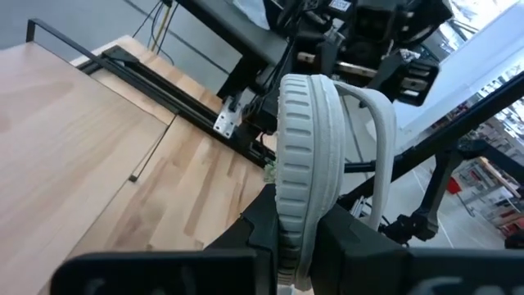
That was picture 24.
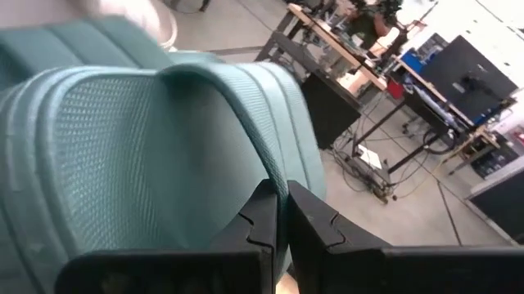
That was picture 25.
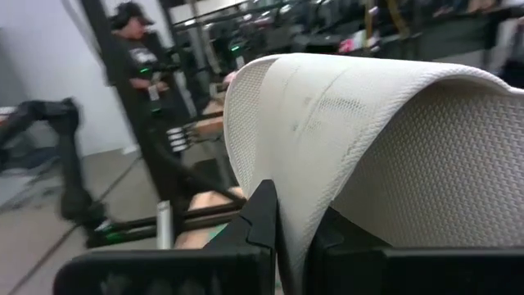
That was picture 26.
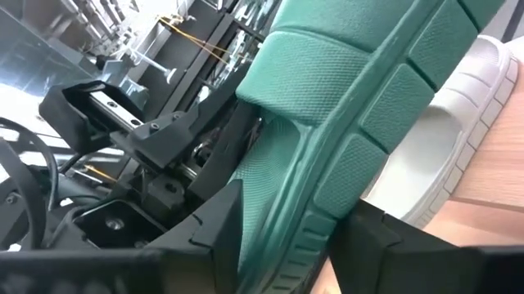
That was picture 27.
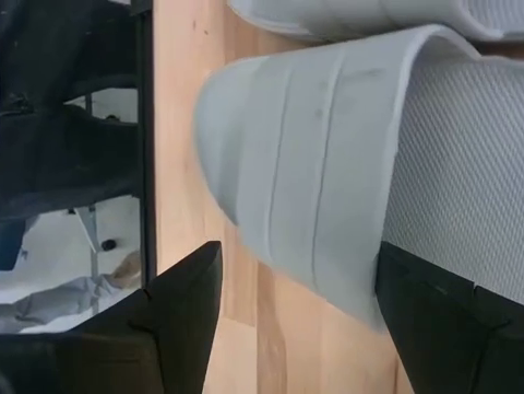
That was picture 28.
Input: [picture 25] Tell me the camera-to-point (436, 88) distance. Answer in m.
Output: 2.450
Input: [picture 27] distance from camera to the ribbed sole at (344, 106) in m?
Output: 0.080
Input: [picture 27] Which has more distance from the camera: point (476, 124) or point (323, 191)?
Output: point (476, 124)
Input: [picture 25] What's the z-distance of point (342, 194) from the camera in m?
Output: 2.387
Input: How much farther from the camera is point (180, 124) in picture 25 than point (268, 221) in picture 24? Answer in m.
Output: 0.052
